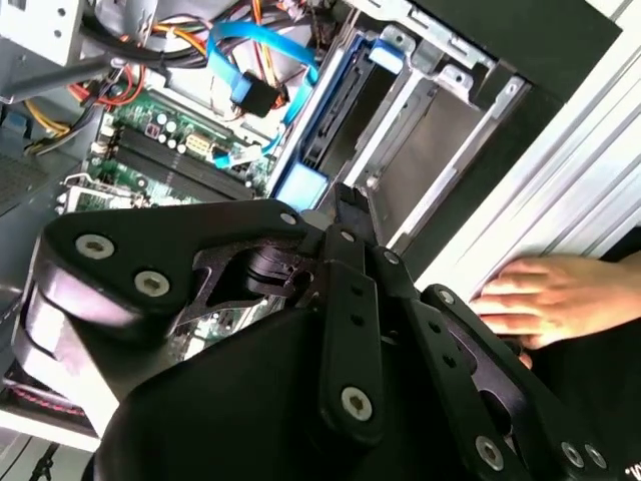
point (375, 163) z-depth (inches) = 15.0
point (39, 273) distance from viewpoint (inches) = 2.7
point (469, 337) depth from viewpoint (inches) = 4.4
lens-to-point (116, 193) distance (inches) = 14.7
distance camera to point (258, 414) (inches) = 2.5
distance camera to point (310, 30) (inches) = 12.6
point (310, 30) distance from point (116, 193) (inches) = 9.1
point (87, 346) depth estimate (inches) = 2.6
